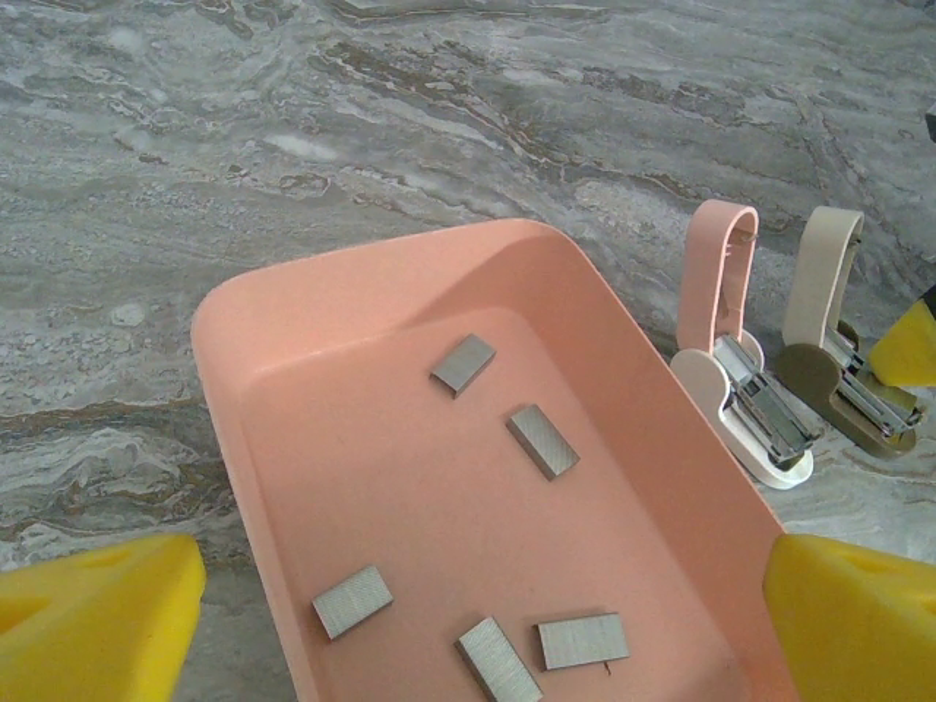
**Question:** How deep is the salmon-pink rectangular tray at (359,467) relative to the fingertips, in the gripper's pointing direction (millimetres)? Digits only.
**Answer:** 83

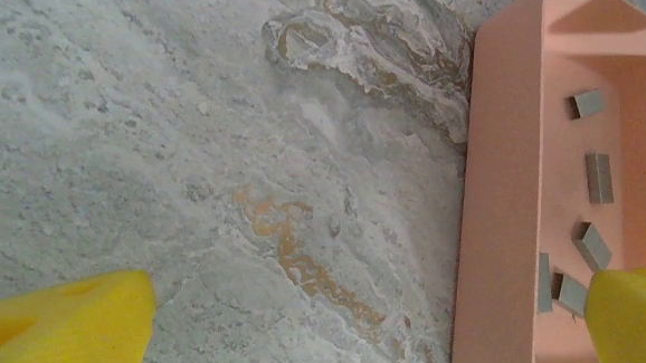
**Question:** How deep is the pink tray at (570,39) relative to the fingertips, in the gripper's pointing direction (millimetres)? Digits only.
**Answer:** 151

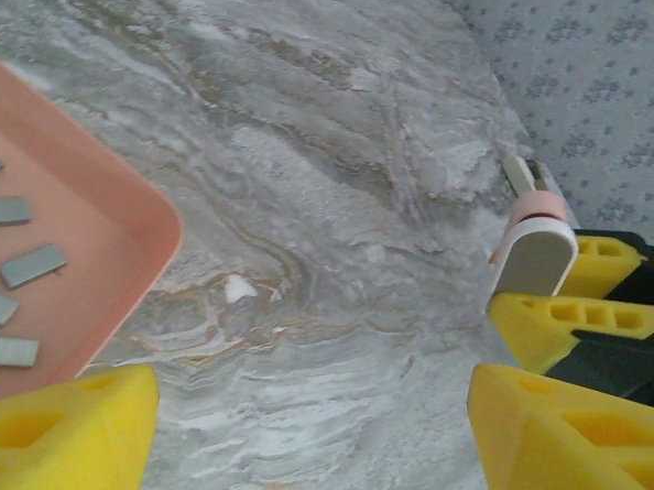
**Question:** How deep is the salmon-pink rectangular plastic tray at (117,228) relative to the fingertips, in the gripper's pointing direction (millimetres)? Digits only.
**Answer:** 149

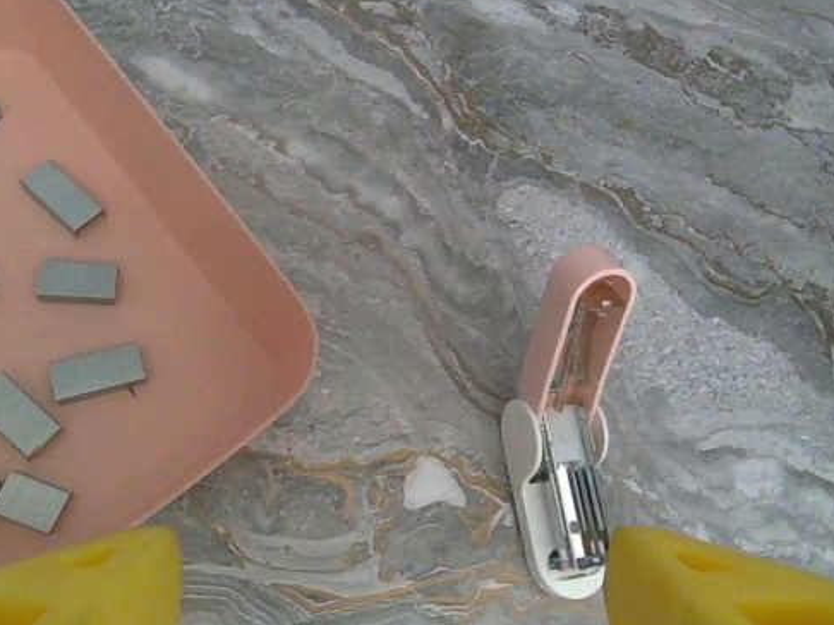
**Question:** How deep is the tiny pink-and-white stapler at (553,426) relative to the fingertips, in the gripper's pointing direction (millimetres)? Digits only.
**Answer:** 116

